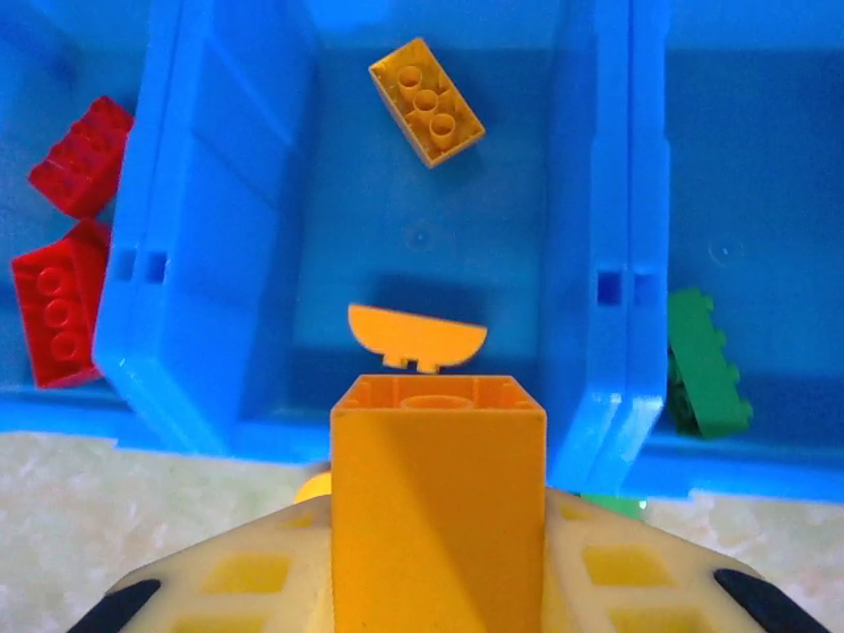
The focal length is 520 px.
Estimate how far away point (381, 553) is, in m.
0.073
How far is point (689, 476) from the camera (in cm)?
19.1
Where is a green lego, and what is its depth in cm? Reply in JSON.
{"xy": [707, 408], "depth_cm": 21.3}
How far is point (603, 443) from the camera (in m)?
0.164
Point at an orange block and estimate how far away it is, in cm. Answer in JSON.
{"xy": [438, 455], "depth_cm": 7.3}
